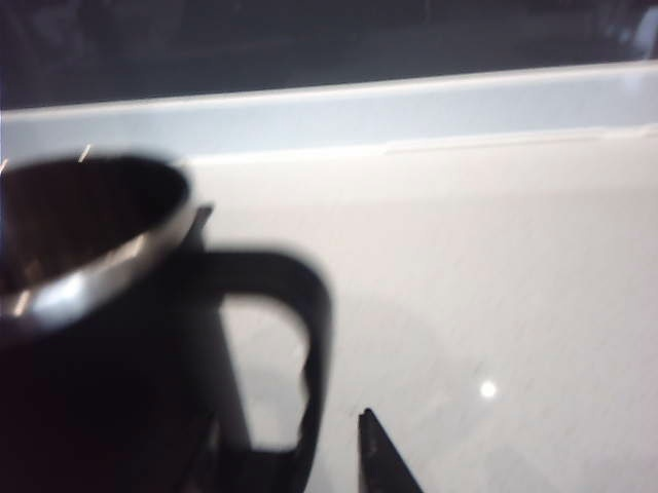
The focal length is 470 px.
Out of the spot at (374,334) and the spot at (618,155), which is closer in?
Answer:
spot at (374,334)
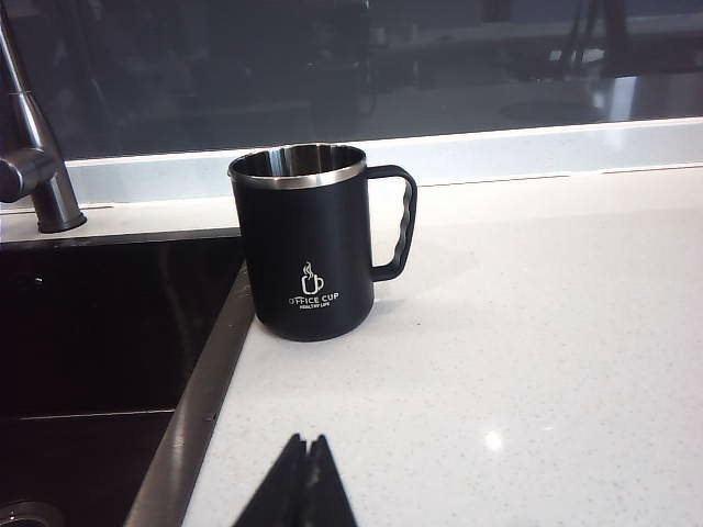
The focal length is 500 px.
Out of the spot at (359,323) and the spot at (337,141), which is closer in?
Answer:
spot at (359,323)
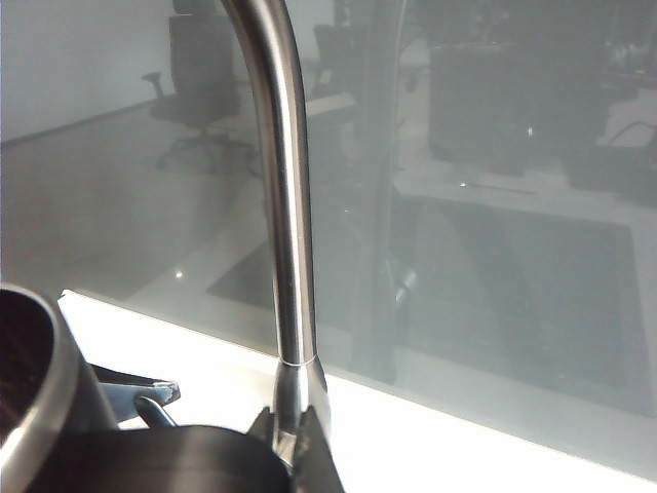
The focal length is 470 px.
Out of the spot at (196,27) and the spot at (535,32), which is closer in?
Answer:
spot at (535,32)
